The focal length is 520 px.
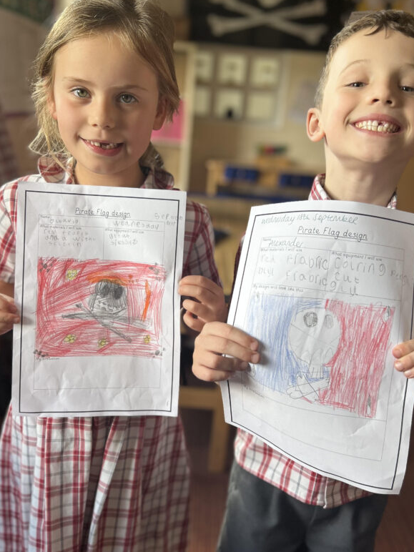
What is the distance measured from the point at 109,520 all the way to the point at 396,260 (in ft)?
1.83

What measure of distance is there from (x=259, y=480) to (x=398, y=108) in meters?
0.56

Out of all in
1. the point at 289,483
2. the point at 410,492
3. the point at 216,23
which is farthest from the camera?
the point at 216,23

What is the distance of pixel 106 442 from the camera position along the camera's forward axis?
0.76 metres

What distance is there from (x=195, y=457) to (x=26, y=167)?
2120 mm

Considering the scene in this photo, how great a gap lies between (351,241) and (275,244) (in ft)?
0.30

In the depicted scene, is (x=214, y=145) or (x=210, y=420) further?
(x=214, y=145)

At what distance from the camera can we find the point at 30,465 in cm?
79

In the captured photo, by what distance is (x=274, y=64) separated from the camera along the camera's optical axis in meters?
5.19

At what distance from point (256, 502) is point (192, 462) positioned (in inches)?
38.3

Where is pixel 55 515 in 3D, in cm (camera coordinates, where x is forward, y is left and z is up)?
(75, 22, -34)

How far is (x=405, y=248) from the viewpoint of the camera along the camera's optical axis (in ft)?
2.00

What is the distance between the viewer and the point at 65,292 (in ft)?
2.22

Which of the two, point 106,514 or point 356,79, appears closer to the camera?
point 356,79

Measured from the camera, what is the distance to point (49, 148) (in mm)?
776

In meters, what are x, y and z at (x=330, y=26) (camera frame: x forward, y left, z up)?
(4.85, -1.15, 2.32)

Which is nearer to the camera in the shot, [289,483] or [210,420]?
[289,483]

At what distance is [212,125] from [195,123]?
18 centimetres

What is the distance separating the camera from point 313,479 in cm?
73

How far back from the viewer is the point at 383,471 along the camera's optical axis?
62 centimetres

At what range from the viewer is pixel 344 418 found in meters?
0.63

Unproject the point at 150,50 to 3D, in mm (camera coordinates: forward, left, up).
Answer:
(677, 73, 293)

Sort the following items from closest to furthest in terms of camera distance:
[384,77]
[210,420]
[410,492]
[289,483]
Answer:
[384,77]
[289,483]
[410,492]
[210,420]
